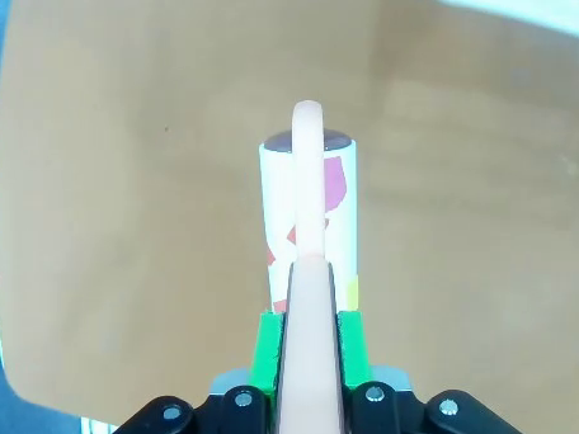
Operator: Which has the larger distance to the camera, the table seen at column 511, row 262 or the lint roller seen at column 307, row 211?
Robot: When the table seen at column 511, row 262 and the lint roller seen at column 307, row 211 are compared by camera distance, the farther is the table.
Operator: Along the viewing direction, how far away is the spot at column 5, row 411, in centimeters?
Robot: Relative to the camera, the spot at column 5, row 411 sits at a depth of 144.1 cm.
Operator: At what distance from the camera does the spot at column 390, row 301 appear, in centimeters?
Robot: Relative to the camera, the spot at column 390, row 301 sits at a depth of 43.0 cm.
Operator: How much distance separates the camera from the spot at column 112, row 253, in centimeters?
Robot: The spot at column 112, row 253 is at a depth of 42.4 cm.
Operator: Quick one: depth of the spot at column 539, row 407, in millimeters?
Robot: From where the picture was taken, the spot at column 539, row 407 is about 462 mm away.
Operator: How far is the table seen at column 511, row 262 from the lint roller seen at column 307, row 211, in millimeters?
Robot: The distance of the table seen at column 511, row 262 from the lint roller seen at column 307, row 211 is about 349 mm.
